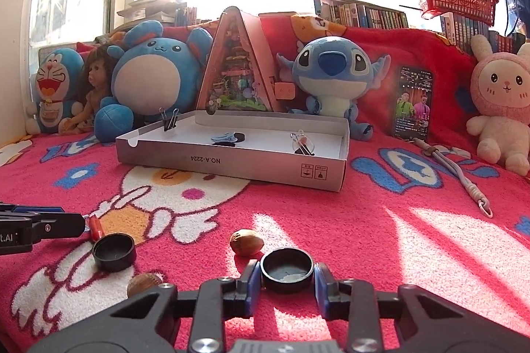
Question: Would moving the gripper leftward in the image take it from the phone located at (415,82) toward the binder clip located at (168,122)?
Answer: yes

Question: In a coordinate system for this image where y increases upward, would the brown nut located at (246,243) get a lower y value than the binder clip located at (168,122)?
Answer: yes

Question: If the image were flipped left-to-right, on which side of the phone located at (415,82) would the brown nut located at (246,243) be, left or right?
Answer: right

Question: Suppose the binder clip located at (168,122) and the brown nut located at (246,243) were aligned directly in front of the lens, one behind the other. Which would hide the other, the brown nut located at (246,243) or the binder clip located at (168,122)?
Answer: the brown nut

